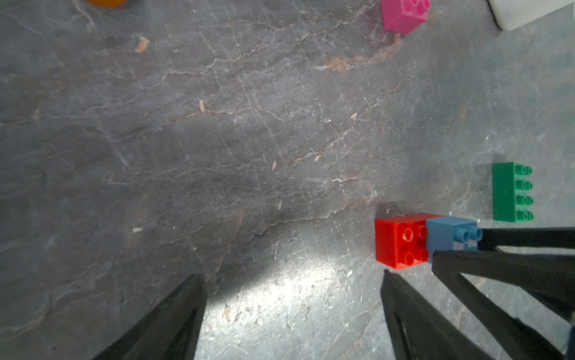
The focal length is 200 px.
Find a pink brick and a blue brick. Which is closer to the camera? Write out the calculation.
Pink brick: pixel (404, 13), depth ≈ 16.3 cm
Blue brick: pixel (454, 233), depth ≈ 14.1 cm
Comparison: 14.1 < 16.3
Closer to the camera: blue brick
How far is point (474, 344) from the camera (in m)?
0.058
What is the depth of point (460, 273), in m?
0.138
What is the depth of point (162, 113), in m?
0.108
